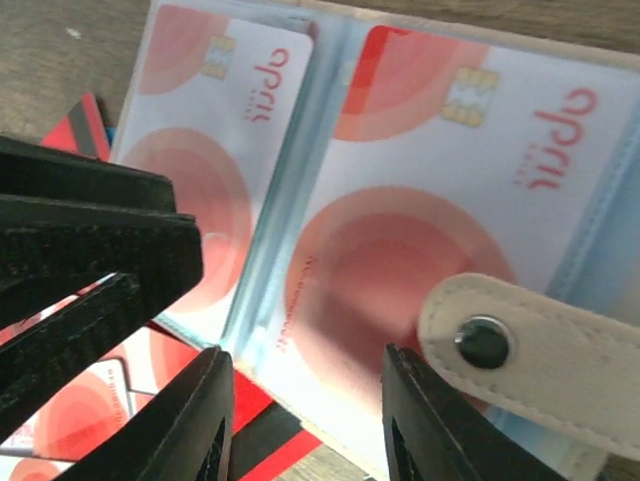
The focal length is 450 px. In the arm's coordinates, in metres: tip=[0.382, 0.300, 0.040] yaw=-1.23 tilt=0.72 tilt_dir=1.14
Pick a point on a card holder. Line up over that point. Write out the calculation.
Card holder: pixel (572, 247)
Going straight down, the gripper lands at: (337, 359)
Offset right in the image ≈ 0.049 m
Offset up in the image ≈ 0.027 m
Image right, in the arm's axes = (cos(yaw), sin(yaw)) = (cos(-1.23), sin(-1.23)) = (0.334, -0.942)
Image up, in the arm's axes = (-sin(yaw), cos(yaw)) = (0.942, 0.334)
Move = offset right × image right + offset up × image up = 0.049 × (0.334, -0.942) + 0.027 × (0.942, 0.334) = (0.042, -0.037) m
New position = tip + move = (0.382, 0.300) + (0.042, -0.037) = (0.424, 0.263) m
Length of the move = √(0.042² + (-0.037)²) = 0.056 m
Lined up to begin with (within 0.02 m)? 0.056 ≥ 0.02, so no
